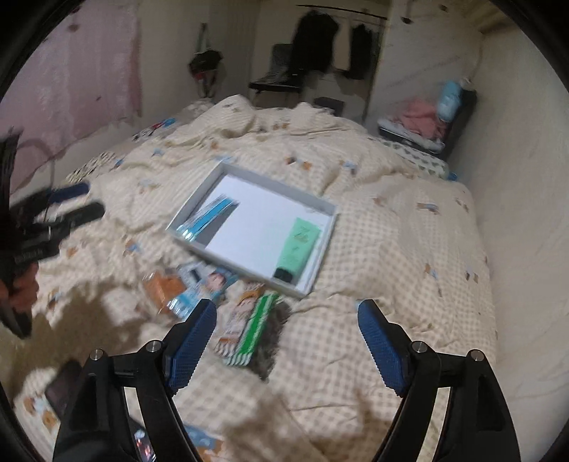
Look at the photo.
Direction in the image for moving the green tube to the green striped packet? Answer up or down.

Down.

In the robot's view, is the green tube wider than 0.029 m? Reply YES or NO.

YES.

